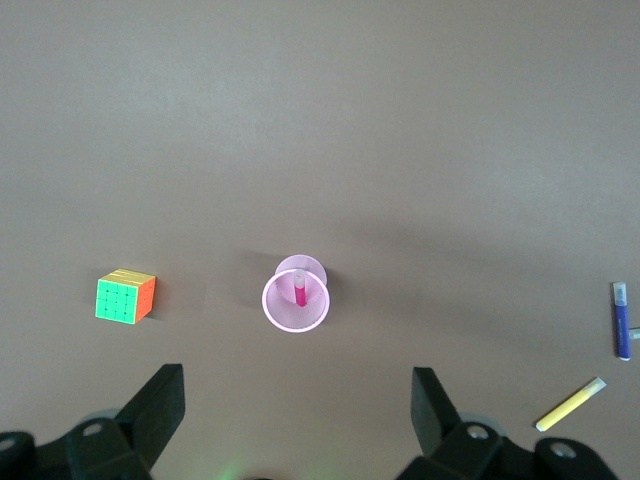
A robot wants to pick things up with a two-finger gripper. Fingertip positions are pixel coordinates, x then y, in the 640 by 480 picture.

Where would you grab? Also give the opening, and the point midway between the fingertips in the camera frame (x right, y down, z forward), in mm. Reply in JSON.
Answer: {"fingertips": [[251, 292], [285, 294]], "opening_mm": 48, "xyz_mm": [-77, 70, 551]}

